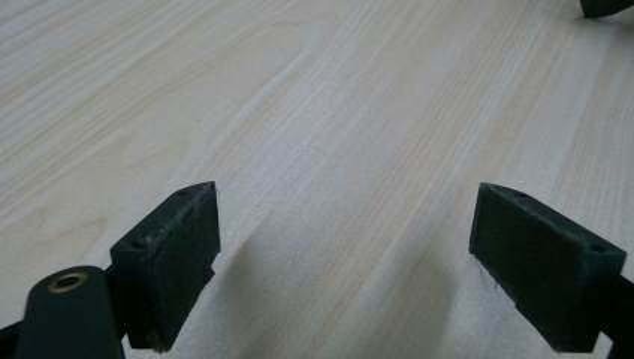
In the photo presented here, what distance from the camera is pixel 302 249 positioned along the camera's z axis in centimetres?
11.4

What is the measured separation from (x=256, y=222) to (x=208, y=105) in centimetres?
6.0

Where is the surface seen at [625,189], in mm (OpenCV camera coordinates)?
(121, 4, 126)

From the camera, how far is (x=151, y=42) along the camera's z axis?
0.531 ft

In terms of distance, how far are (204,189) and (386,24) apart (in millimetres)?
136

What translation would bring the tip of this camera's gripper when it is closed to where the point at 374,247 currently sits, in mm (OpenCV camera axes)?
(11, 17, 1)

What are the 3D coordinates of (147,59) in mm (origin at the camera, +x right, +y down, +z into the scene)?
(-82, -59, 156)

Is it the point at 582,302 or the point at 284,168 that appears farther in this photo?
the point at 284,168

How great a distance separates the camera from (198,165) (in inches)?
5.09

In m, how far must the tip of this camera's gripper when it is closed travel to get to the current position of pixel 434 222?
0.035

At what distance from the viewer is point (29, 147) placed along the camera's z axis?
0.132 metres

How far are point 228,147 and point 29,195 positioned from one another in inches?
3.01

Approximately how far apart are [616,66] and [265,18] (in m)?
0.176

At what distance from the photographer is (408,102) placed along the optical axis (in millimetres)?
146

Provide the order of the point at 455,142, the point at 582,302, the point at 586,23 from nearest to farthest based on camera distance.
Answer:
the point at 582,302 → the point at 455,142 → the point at 586,23

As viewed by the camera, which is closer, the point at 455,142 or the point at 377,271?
the point at 377,271

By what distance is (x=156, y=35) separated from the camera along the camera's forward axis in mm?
165

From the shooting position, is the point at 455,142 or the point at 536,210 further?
the point at 455,142

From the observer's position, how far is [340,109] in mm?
143

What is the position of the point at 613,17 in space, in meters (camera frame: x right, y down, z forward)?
(0.159, -0.087, 0.173)

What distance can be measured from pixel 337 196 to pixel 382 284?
3.5 cm

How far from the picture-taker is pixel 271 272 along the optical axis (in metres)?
0.110

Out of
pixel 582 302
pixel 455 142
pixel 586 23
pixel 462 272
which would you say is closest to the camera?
pixel 582 302

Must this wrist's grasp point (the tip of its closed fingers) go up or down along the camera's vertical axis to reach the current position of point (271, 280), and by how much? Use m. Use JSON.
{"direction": "down", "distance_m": 0.026}

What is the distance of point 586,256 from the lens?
6.1 centimetres

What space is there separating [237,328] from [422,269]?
6.4 cm

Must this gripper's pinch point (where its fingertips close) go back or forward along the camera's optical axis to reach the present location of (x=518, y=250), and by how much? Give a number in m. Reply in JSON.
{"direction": "back", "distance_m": 0.035}
